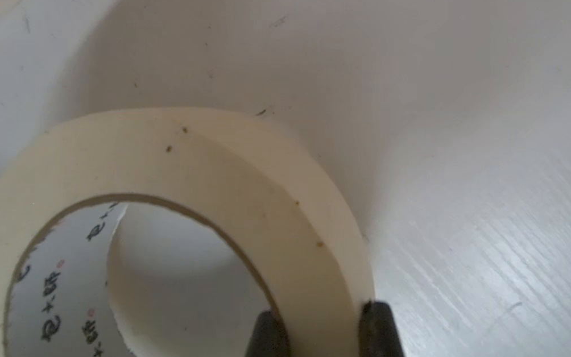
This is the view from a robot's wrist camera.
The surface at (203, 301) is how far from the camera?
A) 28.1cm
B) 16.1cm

B

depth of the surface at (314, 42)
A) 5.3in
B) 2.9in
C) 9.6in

A

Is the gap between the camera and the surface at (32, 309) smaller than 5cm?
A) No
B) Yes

A

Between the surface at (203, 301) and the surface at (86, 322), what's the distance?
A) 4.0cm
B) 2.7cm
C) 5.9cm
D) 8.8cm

A

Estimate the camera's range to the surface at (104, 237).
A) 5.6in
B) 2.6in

A

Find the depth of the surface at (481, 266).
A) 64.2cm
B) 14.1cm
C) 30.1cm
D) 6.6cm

B

